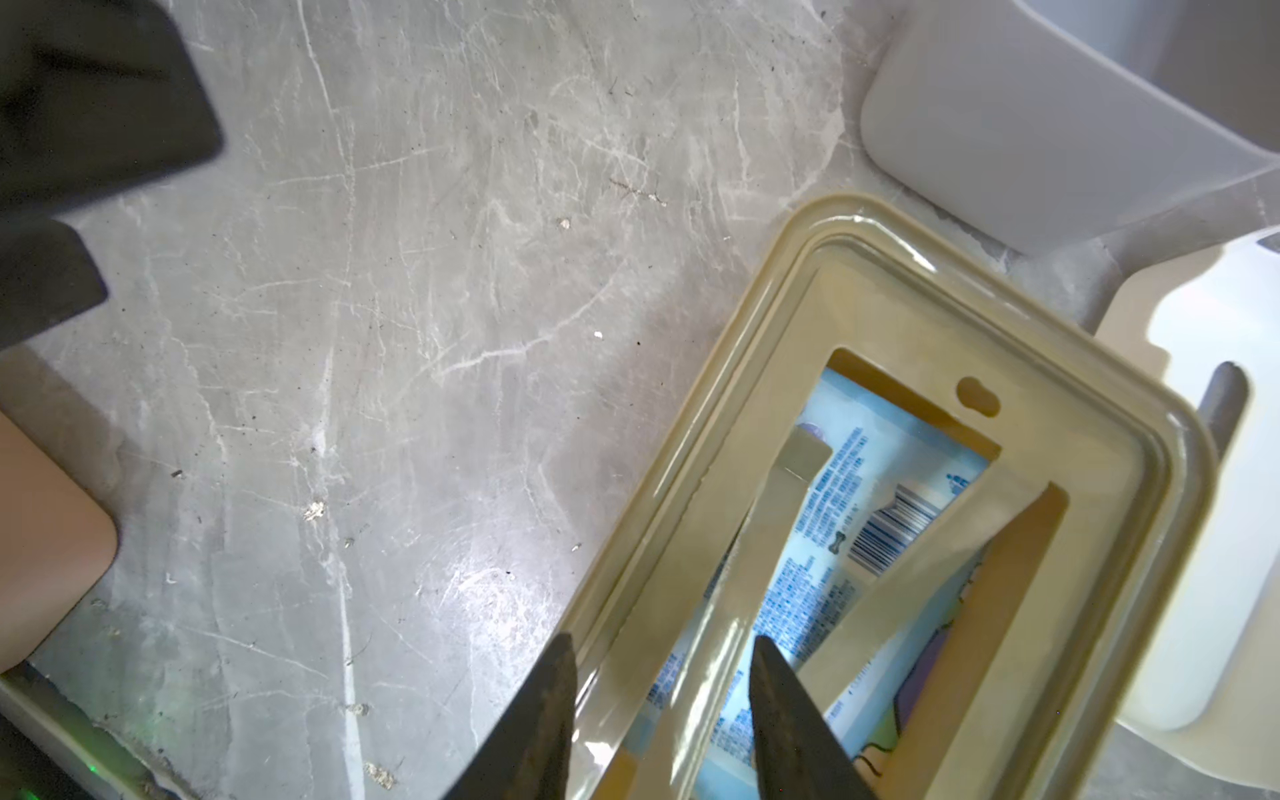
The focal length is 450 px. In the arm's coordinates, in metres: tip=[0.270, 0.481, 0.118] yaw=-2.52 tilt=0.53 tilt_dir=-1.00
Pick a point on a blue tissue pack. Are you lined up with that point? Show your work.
Blue tissue pack: pixel (851, 498)
Where the gripper would land: (652, 613)
Gap right in the image ≈ 0.062 m
Gap up in the image ≈ 0.026 m
Image right, in the arm's axes = (cos(yaw), sin(yaw)) = (cos(-2.52), sin(-2.52)) = (-0.813, -0.582)
Image up, in the arm's axes = (-sin(yaw), cos(yaw)) = (0.582, -0.813)
Move = gap right × image right + gap up × image up = 0.062 × (-0.813, -0.582) + 0.026 × (0.582, -0.813) = (-0.035, -0.057) m
Goal = tip + move = (0.270, 0.481) + (-0.035, -0.057) = (0.235, 0.424) m
Length of the move = √((-0.035)² + (-0.057)²) = 0.067 m
Lined up (within 0.02 m)? 0.067 ≥ 0.02, so no
